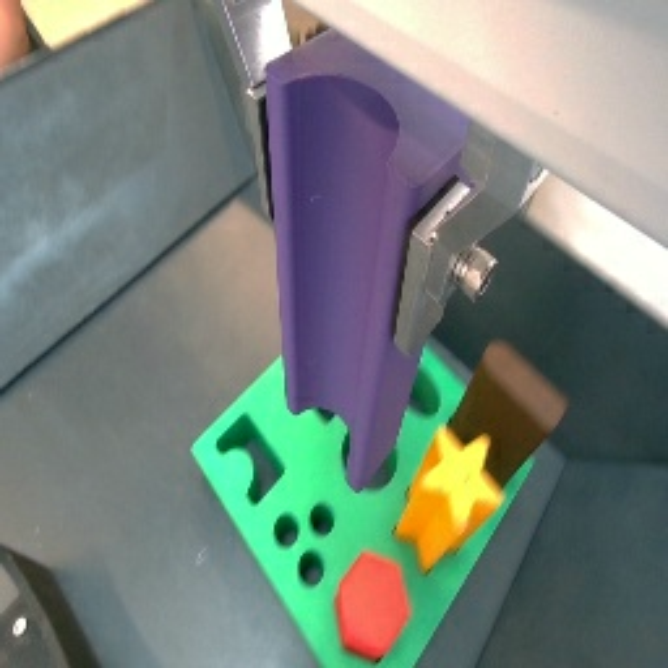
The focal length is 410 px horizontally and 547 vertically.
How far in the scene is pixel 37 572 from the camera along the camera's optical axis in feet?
1.14

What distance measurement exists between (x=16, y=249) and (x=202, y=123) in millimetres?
255

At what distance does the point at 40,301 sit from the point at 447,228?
1.673ft

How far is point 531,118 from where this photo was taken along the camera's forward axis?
0.07m

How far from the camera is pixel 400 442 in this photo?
15.20 inches

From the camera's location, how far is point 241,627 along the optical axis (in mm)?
362

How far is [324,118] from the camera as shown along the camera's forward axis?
0.422ft

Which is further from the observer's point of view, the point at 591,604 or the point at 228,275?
the point at 228,275

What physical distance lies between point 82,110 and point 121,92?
0.165 feet

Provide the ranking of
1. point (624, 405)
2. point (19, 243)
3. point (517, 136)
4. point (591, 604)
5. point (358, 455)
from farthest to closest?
point (19, 243), point (624, 405), point (591, 604), point (358, 455), point (517, 136)

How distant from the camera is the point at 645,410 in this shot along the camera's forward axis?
354mm

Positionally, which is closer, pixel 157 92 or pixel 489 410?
pixel 489 410

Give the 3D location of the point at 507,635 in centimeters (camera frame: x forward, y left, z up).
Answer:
(35.0, -15.7, -19.7)

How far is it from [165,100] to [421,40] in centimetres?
55.7

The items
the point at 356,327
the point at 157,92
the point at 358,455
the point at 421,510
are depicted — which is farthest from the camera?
the point at 157,92

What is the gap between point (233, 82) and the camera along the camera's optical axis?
22.74 inches

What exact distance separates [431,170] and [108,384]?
455 millimetres

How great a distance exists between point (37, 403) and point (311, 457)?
31.6cm

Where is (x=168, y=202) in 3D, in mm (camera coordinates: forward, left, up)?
(541, 211, 132)

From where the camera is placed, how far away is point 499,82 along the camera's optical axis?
0.07m

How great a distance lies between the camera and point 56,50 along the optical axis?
477mm

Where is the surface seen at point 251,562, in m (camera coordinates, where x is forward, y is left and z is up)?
(0.386, 0.071, -0.163)

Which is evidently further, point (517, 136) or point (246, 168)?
point (246, 168)
